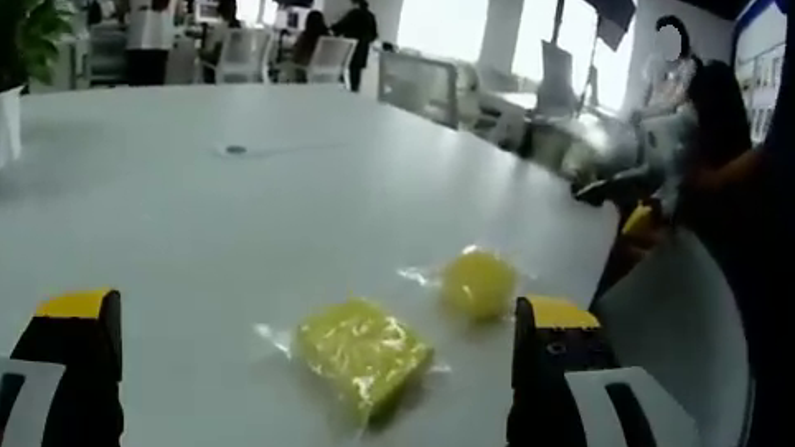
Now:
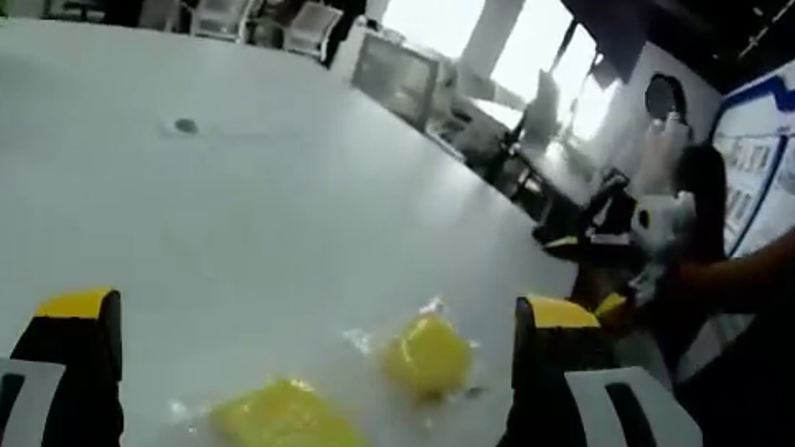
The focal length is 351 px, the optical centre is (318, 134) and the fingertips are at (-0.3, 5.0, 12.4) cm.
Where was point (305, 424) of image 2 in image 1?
[378, 332]
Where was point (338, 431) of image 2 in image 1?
[404, 333]
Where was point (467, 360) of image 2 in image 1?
[511, 281]
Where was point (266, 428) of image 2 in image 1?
[344, 336]
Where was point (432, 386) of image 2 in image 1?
[487, 312]
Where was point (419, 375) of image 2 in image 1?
[474, 299]
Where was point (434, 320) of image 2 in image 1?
[479, 252]
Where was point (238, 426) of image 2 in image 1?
[320, 334]
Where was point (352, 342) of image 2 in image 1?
[408, 276]
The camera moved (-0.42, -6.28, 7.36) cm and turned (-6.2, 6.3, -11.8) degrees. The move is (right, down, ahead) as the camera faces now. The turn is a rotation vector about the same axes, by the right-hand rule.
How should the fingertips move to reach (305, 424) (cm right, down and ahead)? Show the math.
Same point in image 1: (378, 332)
Lens distortion: too large to triangulate
Depth ≈ 17.0 cm
Right of the camera ≈ -0.8 cm
Down from the camera ≈ 19.0 cm
Offset = (right, down, depth) - fingertips = (-0.8, 19.0, 17.0) - (-0.3, 5.0, 12.4) = (-0.5, 14.0, 4.6) cm
Between the fingers? no
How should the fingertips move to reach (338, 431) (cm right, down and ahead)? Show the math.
Same point in image 1: (404, 333)
Lens distortion: too large to triangulate
Depth ≈ 17.1 cm
Right of the camera ≈ 1.4 cm
Down from the camera ≈ 19.9 cm
Offset = (right, down, depth) - fingertips = (1.4, 19.9, 17.1) - (-0.3, 5.0, 12.4) = (1.7, 14.9, 4.7) cm
Between the fingers? no
